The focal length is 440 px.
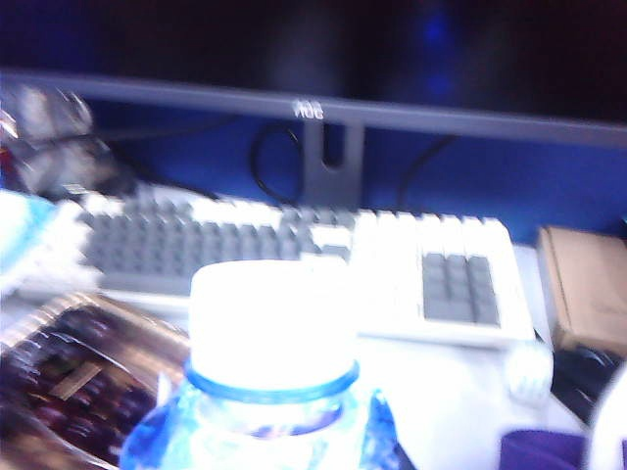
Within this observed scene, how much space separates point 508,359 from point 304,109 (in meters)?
0.251

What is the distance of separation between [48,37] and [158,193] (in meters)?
0.235

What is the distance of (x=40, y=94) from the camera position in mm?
470

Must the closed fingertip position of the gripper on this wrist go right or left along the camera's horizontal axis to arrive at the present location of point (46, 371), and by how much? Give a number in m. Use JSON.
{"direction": "left", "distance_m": 0.178}

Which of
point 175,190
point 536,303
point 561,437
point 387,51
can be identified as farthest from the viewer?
point 175,190

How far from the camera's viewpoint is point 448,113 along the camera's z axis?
1.088 feet

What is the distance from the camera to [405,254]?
41.3 cm

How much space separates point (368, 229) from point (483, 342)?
5.84 inches

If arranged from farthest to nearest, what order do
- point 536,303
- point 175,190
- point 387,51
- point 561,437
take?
point 175,190 > point 536,303 > point 387,51 > point 561,437

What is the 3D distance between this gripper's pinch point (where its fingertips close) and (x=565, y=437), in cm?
23.4

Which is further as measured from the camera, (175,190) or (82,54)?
(175,190)

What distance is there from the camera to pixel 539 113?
1.047 feet

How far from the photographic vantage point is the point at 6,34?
1.264ft

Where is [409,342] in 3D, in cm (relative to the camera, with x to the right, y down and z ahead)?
(7.6, 9.2, 37.7)

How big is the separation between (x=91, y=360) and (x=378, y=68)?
0.297m

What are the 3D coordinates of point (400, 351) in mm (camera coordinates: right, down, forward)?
(67, 97, 368)

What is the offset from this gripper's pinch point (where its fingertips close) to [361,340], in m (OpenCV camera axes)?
(0.045, 0.053, 0.282)

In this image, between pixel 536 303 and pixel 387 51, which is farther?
pixel 536 303

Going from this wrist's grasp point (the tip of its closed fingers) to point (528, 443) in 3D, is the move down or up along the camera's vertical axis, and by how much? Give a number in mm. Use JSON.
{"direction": "down", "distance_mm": 83}

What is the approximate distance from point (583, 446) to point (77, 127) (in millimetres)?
541

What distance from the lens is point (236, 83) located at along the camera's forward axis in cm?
36.0

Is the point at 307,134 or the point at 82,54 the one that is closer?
the point at 82,54

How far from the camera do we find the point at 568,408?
32.1cm

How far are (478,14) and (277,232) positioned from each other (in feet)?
0.812

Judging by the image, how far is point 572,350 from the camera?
1.170ft

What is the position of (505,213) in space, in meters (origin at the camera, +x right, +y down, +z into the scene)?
(0.208, -0.022, 0.500)

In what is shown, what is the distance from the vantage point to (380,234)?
434mm
